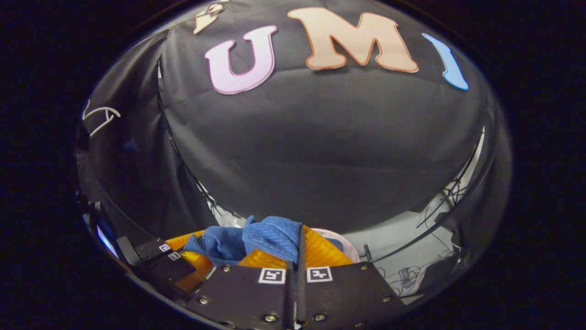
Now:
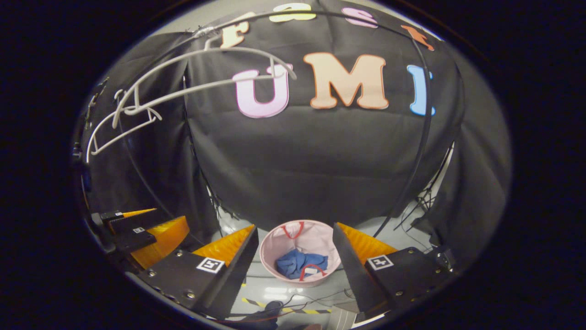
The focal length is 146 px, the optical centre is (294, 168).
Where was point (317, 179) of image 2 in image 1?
[327, 172]
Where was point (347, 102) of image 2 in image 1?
[361, 60]
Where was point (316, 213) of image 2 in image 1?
[326, 213]
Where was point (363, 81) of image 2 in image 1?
[378, 37]
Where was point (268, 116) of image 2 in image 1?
[248, 88]
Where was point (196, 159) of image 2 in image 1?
[178, 155]
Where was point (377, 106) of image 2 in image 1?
[404, 68]
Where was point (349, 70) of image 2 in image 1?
[354, 24]
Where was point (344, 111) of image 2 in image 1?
[359, 73]
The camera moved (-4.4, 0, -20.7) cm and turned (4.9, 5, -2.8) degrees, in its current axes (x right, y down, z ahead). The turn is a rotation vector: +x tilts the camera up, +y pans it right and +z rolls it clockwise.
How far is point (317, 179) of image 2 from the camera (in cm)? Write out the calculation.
Match in image 1: (327, 172)
Lens distortion: small
With the camera's turn undone = (327, 172) rotated by (-4.9, -5, 2.8) degrees = (313, 186)
Disparity in y = 186 - 179 = 7 px, too small to triangulate
Depth: about 71.7 cm
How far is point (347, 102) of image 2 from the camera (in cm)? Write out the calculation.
Match in image 1: (361, 60)
Lens distortion: too large to triangulate
Depth: about 51.0 cm
